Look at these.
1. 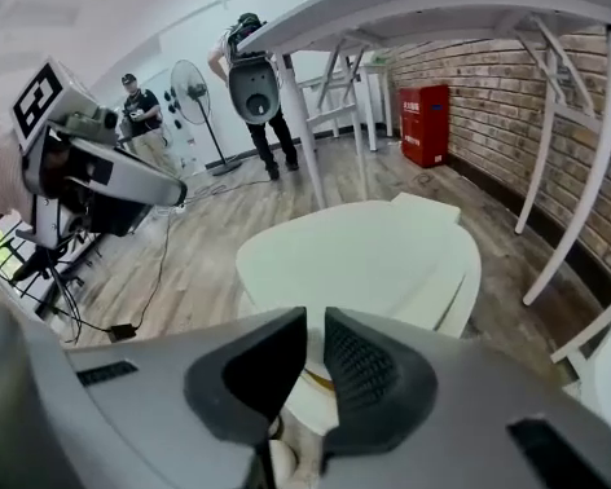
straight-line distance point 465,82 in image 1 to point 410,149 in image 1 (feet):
2.1
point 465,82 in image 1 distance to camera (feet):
2.0
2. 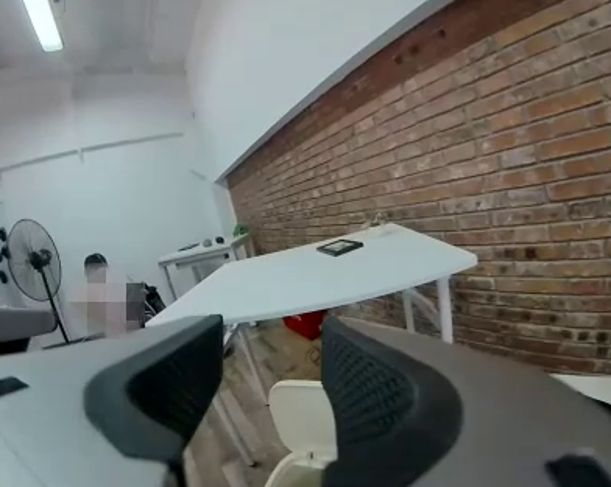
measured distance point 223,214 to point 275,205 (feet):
3.6
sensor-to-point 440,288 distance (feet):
1.9
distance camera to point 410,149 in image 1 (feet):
4.0
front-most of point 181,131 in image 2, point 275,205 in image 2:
point 275,205 in image 2
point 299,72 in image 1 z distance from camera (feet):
5.9
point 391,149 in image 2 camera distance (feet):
2.9
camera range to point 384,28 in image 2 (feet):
1.9
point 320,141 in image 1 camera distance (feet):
7.6
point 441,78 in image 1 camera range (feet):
2.5
